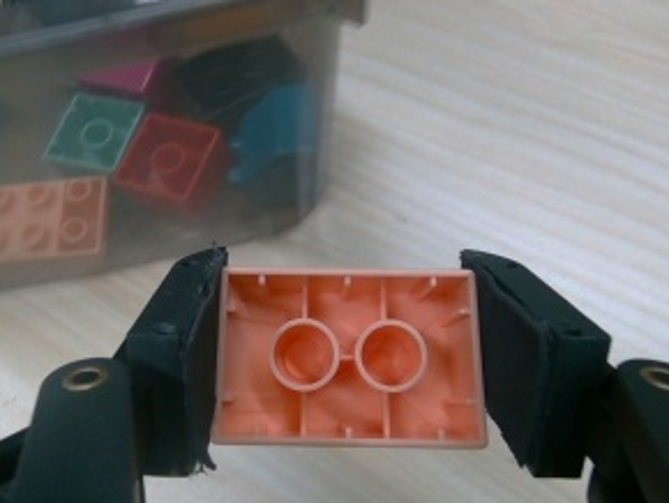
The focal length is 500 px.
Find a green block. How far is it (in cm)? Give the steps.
Location: (100, 121)
Opposite edges: (63, 116), (125, 147)
Apparent size = sqrt((125 - 63)^2 + (147 - 116)^2) = 69 px
Real size ≈ 1.6 cm
Depth = focal length * real size / apparent size = 500 * 1.6 / 69 = 11.6 cm
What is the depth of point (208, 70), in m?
0.106
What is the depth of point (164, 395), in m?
0.070
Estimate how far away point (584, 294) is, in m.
0.183
